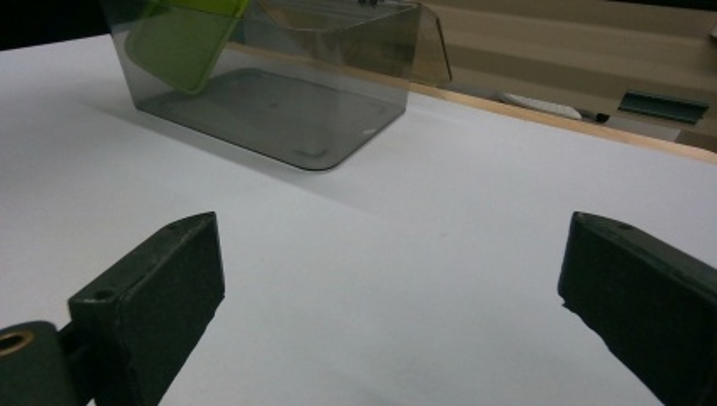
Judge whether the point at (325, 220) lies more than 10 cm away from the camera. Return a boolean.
True
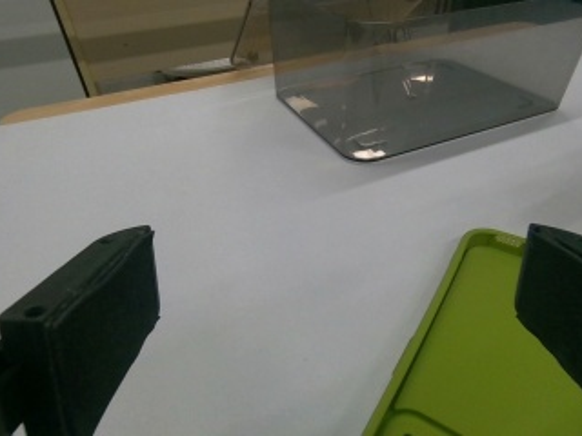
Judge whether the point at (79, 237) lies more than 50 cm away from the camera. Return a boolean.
False
